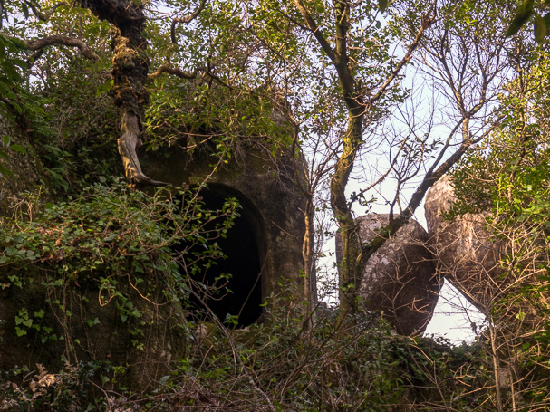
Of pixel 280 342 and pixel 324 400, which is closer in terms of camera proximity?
pixel 324 400

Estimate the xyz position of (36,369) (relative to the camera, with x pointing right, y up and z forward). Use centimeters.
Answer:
(-204, -140, 481)

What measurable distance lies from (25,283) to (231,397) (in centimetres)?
251

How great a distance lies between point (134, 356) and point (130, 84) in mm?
3921

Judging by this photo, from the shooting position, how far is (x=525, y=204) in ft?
22.4

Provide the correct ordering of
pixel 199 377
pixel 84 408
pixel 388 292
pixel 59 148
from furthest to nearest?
1. pixel 388 292
2. pixel 59 148
3. pixel 84 408
4. pixel 199 377

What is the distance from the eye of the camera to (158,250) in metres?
5.68

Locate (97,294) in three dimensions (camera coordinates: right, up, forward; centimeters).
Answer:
(-167, -83, 529)

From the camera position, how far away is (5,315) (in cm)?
481

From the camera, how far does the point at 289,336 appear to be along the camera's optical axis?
6.56m

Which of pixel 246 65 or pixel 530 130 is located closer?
pixel 530 130

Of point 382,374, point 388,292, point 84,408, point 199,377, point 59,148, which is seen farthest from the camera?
point 388,292

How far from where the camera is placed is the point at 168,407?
13.3ft

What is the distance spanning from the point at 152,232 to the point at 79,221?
78cm

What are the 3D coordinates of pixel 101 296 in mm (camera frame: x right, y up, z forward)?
(-1610, -842, 5228)

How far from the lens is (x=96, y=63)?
341 inches

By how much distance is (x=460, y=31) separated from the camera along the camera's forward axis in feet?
29.1

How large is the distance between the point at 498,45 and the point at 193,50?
188 inches

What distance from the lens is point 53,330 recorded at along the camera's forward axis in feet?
16.2

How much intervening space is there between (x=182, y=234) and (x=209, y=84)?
2664 mm

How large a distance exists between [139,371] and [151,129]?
4118mm

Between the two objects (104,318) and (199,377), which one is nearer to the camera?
(199,377)

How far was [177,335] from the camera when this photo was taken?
5.69 metres
